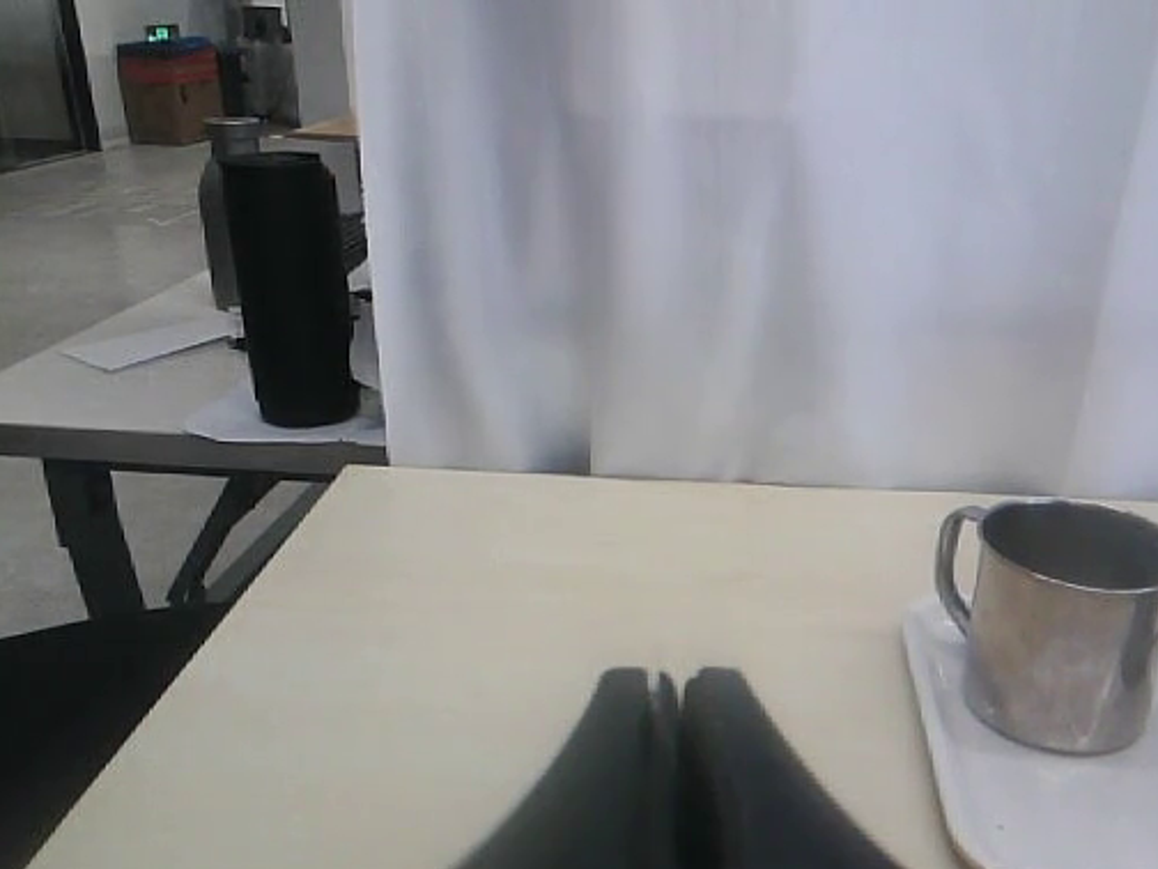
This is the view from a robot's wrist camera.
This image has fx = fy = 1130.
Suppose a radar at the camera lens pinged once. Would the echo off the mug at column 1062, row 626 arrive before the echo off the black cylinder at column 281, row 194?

Yes

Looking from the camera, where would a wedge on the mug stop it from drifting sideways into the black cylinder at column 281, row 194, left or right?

Left

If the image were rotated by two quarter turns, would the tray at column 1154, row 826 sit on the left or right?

Left

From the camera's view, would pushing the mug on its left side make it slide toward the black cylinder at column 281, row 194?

No

